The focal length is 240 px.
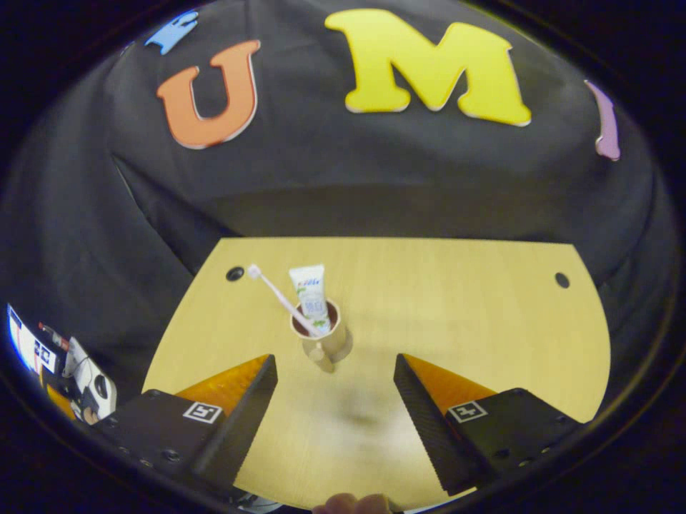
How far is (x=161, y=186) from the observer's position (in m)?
0.517

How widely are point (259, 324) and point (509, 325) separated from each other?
524mm

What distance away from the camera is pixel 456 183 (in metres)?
0.410

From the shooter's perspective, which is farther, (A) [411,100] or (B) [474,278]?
(B) [474,278]

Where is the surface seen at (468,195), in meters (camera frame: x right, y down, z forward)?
(0.272, -0.151, 0.427)

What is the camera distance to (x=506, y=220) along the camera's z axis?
0.453 m

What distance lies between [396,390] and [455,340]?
0.151m

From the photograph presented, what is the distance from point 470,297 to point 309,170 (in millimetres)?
460

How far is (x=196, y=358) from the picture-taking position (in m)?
0.387

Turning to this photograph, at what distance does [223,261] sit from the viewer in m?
0.615

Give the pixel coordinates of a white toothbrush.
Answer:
[281,300]

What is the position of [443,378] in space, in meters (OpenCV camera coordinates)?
(0.058, 0.077, 0.103)

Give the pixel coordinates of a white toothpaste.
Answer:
(309, 289)

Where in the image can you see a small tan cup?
[327,340]

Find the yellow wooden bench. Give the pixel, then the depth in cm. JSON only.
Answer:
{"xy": [460, 314], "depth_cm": 40.1}

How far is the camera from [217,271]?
58.7 centimetres

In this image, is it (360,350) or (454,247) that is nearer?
(360,350)

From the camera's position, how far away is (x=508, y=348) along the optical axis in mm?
321

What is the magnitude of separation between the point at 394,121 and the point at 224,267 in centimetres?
59.8

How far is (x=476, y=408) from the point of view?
0.062 meters

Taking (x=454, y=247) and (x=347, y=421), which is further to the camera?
(x=454, y=247)
